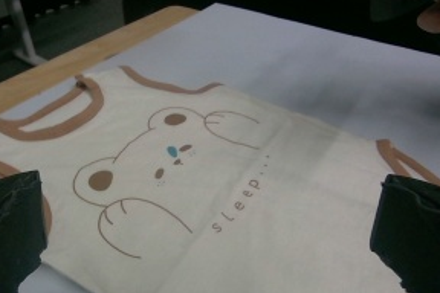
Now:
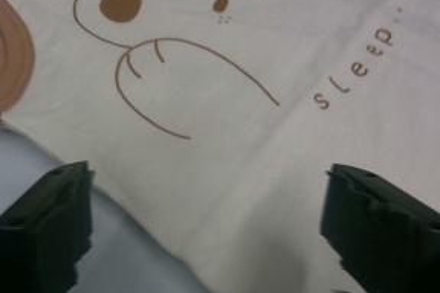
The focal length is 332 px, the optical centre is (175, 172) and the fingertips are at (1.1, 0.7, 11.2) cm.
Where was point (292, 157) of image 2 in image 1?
[199, 263]
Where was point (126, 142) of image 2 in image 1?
[104, 263]
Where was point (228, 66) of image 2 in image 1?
[163, 211]
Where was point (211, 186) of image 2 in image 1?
[151, 284]
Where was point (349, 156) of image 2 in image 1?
[231, 259]
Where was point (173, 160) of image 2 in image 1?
[131, 271]
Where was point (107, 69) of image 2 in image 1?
[93, 221]
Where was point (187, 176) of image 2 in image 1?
[138, 279]
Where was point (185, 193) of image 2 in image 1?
[137, 289]
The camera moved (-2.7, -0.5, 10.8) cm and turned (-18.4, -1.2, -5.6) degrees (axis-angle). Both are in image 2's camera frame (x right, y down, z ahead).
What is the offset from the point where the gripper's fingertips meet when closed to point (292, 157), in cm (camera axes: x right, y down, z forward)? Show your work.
Match in image 1: (199, 263)
Lens distortion: small
With the camera's turn undone = (199, 263) rotated by (18.4, 1.2, 5.6) degrees = (202, 157)
Shift in x = 202 − 292 = -90 px
Pixels from centre = 202 − 175 = 27 px
Depth = (focal length × move right − pixels from centre × move ahead) / shift = (332 × (-2.7) − 27 × 10.8) / (-90) = (-896.4 − 291.6) / (-90) = -1188 / (-90) = 13.2 cm
Right of the camera = (x − centre x) × depth / focal length = (292 − 175) × 13.2 / 332 = 4.7 cm
Down from the camera = (y − centre y) × depth / focal length = (157 − 172) × 13.2 / 332 = -0.6 cm
Offset = (right, down, depth) − fingertips = (4.7, -0.6, 13.2) − (1.1, 0.7, 11.2) = (3.6, -1.3, 2.0) cm
Would closing now pinch that exact spot? no
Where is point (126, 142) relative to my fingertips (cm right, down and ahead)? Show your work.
Match in image 1: (104, 263)
Lens distortion: small
With the camera's turn undone = (104, 263) rotated by (18.4, 1.2, 5.6) degrees = (110, 147)
Shift in x = 110 − 126 = -16 px
Pixels from centre = 110 − 175 = -65 px
Depth = (focal length × move right − pixels from centre × move ahead) / shift = (332 × (-2.7) − (-65) × 10.8) / (-16) = (-896.4 − (-702)) / (-16) = -194.4 / (-16) = 12.2 cm
Right of the camera = (x − centre x) × depth / focal length = (126 − 175) × 12.2 / 332 = -1.8 cm
Down from the camera = (y − centre y) × depth / focal length = (142 − 172) × 12.2 / 332 = -1.1 cm
Offset = (right, down, depth) − fingertips = (-1.8, -1.1, 12.2) − (1.1, 0.7, 11.2) = (-2.9, -1.8, 1.0) cm
Would closing now pinch that exact spot? maybe
